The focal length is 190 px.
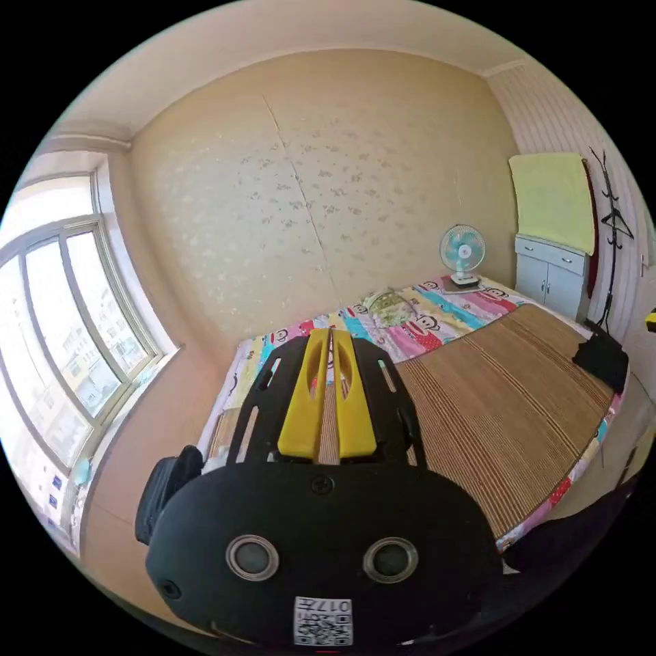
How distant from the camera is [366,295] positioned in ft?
6.035

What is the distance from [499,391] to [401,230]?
155.6 centimetres

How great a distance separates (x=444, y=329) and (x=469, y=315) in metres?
0.264

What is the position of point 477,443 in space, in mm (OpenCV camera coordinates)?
(557, 413, 528)

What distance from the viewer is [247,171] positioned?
1.218 m

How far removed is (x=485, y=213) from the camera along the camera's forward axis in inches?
59.18

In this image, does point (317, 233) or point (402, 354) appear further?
point (317, 233)

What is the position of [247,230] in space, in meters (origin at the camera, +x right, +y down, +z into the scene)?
(-0.740, -0.914, 1.456)

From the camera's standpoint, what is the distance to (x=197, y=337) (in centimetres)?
179.3

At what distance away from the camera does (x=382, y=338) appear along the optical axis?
1.309 meters

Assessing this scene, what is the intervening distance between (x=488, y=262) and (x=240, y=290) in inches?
110.80

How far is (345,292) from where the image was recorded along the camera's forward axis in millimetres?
1805

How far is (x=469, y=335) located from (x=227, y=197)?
216.8 cm

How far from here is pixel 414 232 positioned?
1.602 meters

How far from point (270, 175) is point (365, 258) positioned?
1.139m

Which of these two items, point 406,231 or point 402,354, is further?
point 406,231

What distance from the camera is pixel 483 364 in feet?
2.635

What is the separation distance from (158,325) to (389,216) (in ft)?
7.798

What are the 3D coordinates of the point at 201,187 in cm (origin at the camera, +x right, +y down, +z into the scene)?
(-117.9, -133.9, 120.0)

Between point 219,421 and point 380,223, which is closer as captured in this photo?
point 219,421

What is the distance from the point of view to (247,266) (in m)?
1.596
